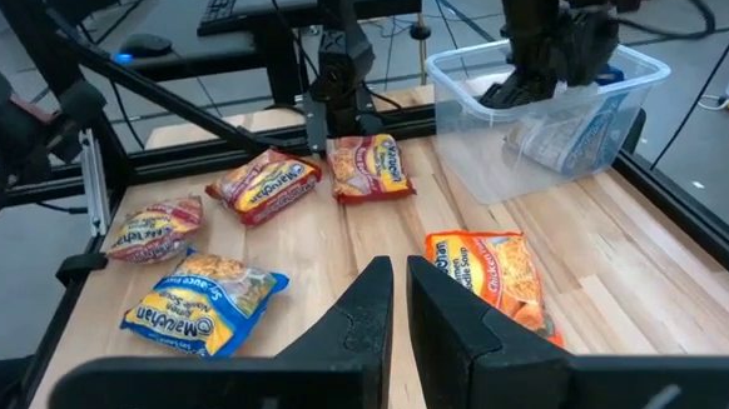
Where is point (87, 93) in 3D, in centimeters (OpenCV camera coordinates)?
(-36.2, -14.6, 52.4)

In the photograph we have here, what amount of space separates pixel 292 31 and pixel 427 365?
0.928 m

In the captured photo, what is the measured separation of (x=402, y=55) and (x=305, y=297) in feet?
9.235

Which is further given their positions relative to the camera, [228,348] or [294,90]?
[294,90]

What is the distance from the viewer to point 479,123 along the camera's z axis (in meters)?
0.469

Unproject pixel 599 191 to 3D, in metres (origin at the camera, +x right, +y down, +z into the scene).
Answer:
(0.318, -0.017, 0.548)

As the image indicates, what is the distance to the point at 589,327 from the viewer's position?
0.401 metres

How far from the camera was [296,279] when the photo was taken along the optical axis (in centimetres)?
47.7

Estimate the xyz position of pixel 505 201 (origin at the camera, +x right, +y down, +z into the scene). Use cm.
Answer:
(19.0, -0.4, 55.0)

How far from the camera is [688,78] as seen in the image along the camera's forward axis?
2456 millimetres

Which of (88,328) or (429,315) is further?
(88,328)

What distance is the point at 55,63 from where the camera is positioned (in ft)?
1.671

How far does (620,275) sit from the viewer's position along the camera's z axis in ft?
1.455

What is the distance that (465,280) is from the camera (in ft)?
1.360

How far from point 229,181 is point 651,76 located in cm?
55.0

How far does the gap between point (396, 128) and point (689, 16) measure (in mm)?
3731

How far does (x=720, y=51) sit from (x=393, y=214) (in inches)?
130.10

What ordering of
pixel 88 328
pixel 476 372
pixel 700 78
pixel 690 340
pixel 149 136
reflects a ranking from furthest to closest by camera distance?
1. pixel 700 78
2. pixel 149 136
3. pixel 88 328
4. pixel 690 340
5. pixel 476 372

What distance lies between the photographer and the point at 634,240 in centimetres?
48.0

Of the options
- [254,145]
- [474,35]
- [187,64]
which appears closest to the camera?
[254,145]

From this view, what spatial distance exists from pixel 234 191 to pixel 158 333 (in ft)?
0.713

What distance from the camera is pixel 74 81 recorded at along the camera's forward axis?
0.532 m

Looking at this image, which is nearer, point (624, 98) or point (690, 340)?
point (690, 340)
